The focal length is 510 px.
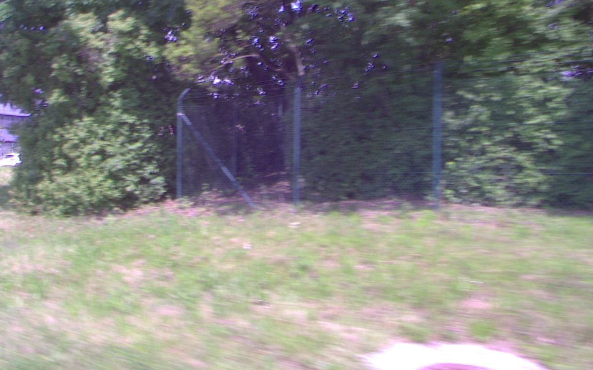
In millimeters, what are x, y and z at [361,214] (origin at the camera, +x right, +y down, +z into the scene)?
(1113, 493, 9006)

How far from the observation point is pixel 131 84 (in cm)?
1107

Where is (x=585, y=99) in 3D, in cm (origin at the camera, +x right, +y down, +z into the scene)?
(481, -138, 885)

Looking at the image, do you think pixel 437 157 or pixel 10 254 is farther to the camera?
pixel 437 157

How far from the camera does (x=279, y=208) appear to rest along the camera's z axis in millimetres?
9955

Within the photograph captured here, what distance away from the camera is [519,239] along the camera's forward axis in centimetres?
715

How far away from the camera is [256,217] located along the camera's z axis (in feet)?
31.6

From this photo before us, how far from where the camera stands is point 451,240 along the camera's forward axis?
7302mm

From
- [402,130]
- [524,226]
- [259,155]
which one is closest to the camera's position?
[524,226]

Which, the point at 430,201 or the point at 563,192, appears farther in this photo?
the point at 430,201

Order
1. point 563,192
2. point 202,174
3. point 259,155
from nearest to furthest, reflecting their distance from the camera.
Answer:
point 563,192 < point 202,174 < point 259,155

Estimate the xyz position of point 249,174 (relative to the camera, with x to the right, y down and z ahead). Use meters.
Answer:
(-1.26, -0.28, 13.69)

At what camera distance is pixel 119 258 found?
712 cm

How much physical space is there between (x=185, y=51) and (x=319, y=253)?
4862 mm

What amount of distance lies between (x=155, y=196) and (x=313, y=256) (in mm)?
5899

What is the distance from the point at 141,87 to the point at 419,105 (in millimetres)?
6009

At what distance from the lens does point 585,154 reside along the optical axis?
29.1ft

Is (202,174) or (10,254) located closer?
(10,254)

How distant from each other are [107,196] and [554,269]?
8.23m

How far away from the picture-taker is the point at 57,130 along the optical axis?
10560 millimetres

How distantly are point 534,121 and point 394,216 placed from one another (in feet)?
10.2

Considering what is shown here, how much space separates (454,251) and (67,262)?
17.0 ft

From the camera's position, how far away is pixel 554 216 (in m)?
8.74
